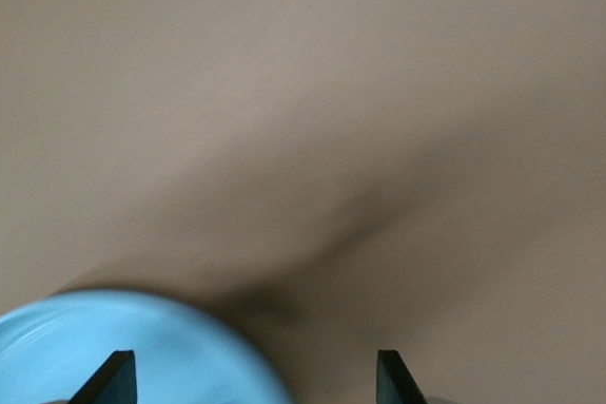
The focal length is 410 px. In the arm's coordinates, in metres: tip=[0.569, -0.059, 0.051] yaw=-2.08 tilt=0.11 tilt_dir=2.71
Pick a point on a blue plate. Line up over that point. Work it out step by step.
Blue plate: pixel (211, 397)
Spot straight below the gripper: (263, 297)
Gap right in the image ~ -0.030 m
Gap up in the image ~ -0.056 m
Image right, in the arm's axes = (cos(yaw), sin(yaw)) = (cos(-2.08), sin(-2.08)) = (-0.487, -0.873)
Image up, in the arm's axes = (-sin(yaw), cos(yaw)) = (0.873, -0.487)
Move = gap right * image right + gap up * image up = -0.030 * (-0.487, -0.873) + (-0.056) * (0.873, -0.487) = (-0.034, 0.053) m
Target = tip + move = (0.569, -0.059) + (-0.034, 0.053) = (0.535, -0.006) m
Length of the move = sqrt((-0.034)**2 + 0.053**2) = 0.063 m
Lined up to begin with (within 0.02 m)? 0.063 >= 0.02, so no
